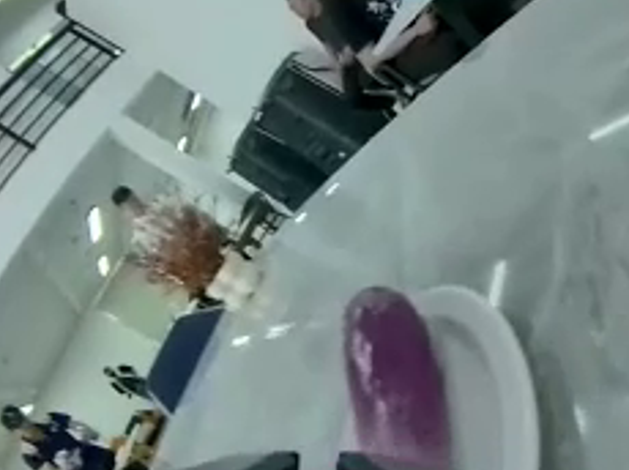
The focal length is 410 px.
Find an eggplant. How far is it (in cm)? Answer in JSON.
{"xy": [392, 364], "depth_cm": 19.4}
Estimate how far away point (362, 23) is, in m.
1.666
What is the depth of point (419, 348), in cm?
19.9
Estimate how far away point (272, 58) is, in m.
3.753
